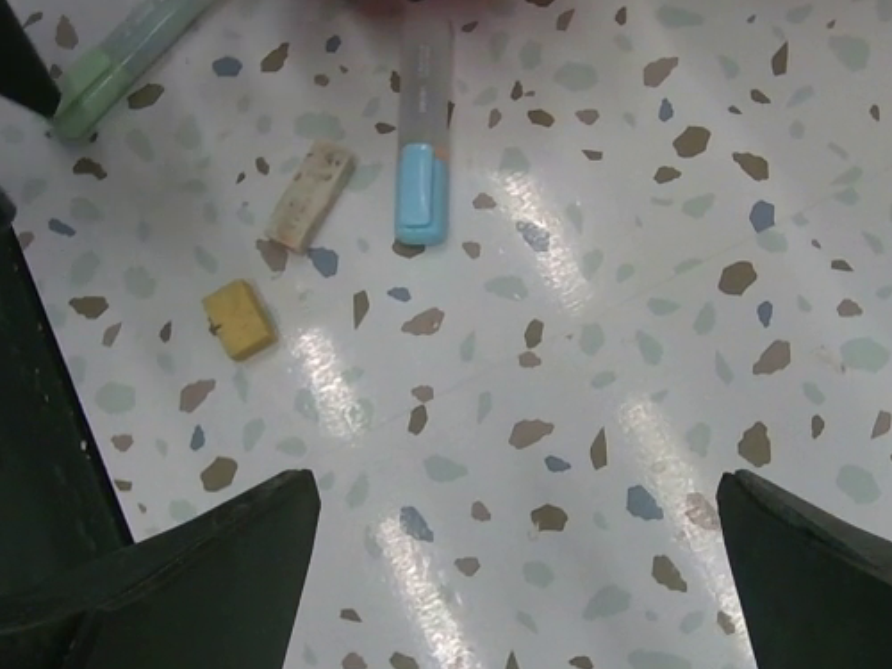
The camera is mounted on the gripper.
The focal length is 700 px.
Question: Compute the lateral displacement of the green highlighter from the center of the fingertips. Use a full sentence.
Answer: Lining my fingers up with the green highlighter takes a sideways move of 8.2 inches to the left.

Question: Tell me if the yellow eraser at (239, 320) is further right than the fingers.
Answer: no

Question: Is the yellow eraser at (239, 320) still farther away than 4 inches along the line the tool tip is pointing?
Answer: yes

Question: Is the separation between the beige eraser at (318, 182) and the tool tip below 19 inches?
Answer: yes

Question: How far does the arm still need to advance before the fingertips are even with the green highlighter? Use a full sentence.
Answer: The remaining forward travel before the fingers are even with the green highlighter is 10.7 inches.

